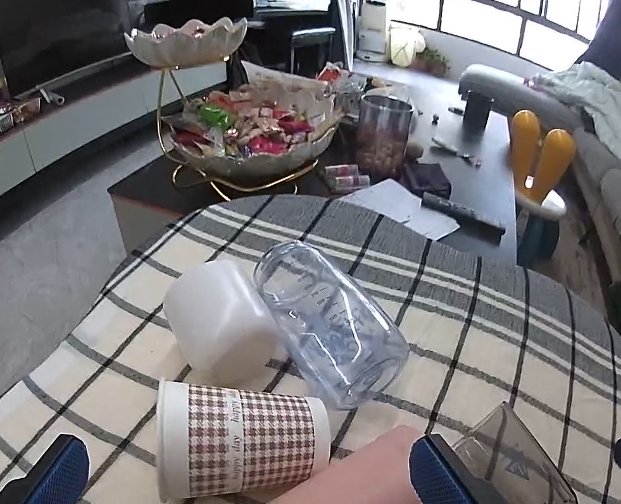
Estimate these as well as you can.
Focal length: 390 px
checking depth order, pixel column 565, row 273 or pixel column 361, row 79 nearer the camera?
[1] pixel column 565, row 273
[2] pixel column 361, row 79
[2] pixel column 361, row 79
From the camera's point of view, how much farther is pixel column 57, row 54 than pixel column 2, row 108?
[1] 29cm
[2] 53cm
[1] 29cm
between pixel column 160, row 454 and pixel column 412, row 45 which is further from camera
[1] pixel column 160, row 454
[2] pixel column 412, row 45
[2] pixel column 412, row 45
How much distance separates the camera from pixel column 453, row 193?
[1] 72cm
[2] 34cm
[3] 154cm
[1] 72cm
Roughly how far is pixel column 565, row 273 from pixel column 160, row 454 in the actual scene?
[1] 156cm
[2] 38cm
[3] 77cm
[1] 156cm
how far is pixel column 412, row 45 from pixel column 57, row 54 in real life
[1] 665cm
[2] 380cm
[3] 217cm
[2] 380cm
